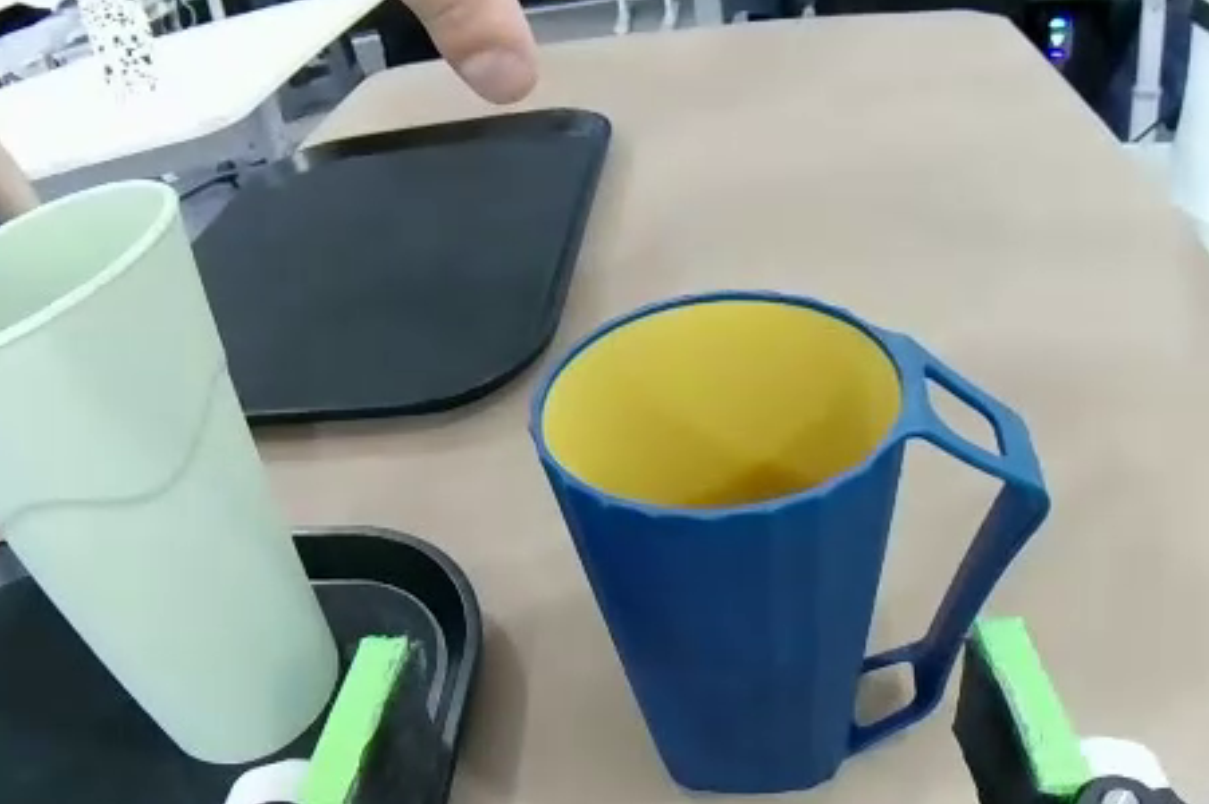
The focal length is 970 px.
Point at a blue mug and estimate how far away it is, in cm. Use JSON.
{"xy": [722, 438], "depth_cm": 24.8}
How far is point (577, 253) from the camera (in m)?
0.504
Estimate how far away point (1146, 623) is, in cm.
27.7
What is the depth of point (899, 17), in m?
0.823
